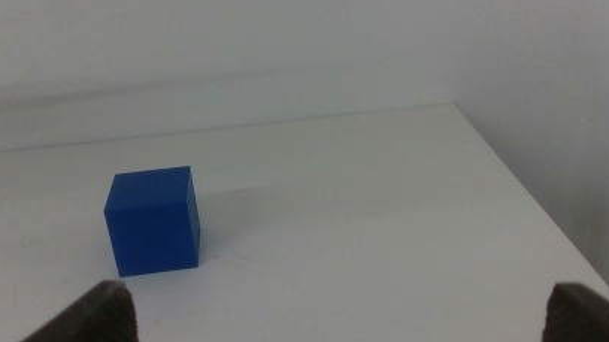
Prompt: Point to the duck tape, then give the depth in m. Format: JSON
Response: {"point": null, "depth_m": null}

Prompt: is the blue cube closer than 0.19m to the camera
Format: JSON
Response: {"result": false}

